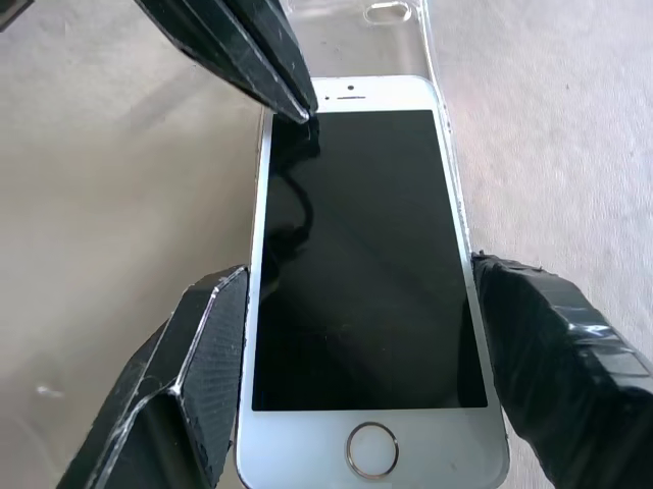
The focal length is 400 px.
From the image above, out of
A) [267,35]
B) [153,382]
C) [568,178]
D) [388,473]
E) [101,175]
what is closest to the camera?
[153,382]

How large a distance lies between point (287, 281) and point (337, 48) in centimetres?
10.4

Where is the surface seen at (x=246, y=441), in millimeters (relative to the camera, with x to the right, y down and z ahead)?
(-16, 42, 84)

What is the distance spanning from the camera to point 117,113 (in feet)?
0.53

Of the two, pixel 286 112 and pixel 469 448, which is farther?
pixel 286 112

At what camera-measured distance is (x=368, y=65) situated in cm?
15.3

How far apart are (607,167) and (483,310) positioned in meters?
0.07

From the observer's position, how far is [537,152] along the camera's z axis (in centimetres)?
13.3

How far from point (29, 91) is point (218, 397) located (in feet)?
0.58

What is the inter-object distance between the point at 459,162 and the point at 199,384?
0.11 metres

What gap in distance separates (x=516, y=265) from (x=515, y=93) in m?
0.08

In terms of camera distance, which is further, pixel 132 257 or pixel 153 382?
pixel 132 257

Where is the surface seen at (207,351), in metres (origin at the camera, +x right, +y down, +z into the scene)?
(-0.020, 0.019, 0.070)

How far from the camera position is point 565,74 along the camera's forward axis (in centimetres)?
14.2

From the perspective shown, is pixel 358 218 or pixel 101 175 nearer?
pixel 358 218

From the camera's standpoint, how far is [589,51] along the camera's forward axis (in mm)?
144

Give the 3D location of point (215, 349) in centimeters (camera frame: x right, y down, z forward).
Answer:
(-2.0, 2.0, 7.4)

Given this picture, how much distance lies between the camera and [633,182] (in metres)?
0.12

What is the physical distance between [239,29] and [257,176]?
0.04 meters

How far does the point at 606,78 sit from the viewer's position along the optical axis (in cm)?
14.0

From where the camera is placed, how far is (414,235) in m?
0.10

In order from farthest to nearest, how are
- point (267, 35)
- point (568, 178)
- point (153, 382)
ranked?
point (568, 178), point (267, 35), point (153, 382)

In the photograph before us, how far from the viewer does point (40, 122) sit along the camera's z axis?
0.17 metres
